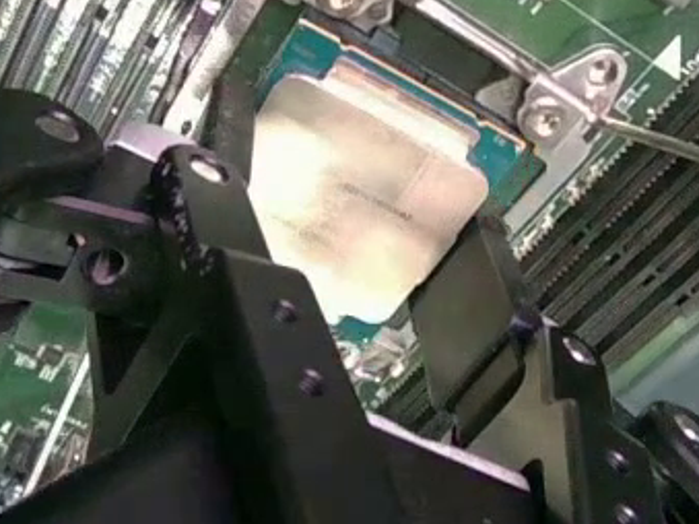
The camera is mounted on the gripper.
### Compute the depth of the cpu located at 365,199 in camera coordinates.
14.4 cm

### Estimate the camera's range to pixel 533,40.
15.4 cm

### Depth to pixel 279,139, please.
13.7 cm

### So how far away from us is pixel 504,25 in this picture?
15.2 cm

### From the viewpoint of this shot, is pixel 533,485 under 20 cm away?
yes

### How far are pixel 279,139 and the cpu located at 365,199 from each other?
1.9 cm

